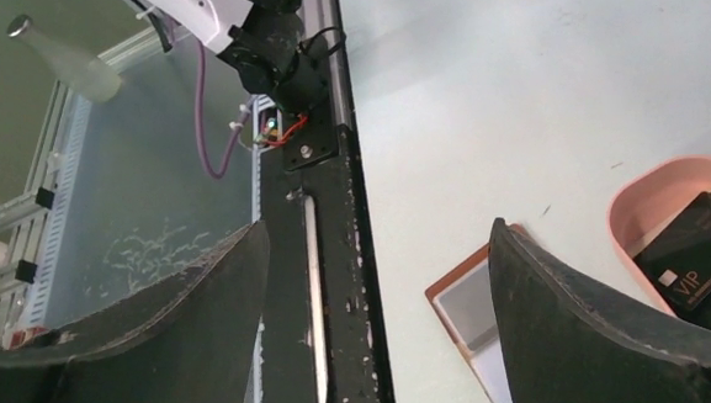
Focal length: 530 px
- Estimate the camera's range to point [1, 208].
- From the lens, point [1, 208] is about 845 mm away.
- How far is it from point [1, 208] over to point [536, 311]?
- As the crow flies, point [1, 208] to point [536, 311] is 941 mm.
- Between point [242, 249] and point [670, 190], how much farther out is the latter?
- Subtracting the depth of point [242, 249] from that of point [670, 190] gives 284 mm.
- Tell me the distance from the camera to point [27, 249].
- Point [27, 249] has a depth from the camera of 808 mm.
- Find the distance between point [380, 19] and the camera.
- The camera depth at point [380, 19] is 674 mm.
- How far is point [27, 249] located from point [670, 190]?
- The segment joining point [27, 249] and point [670, 190] has a length of 838 mm.
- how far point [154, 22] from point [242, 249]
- The direct distance between point [154, 22] and point [242, 249] works out to 823 mm.
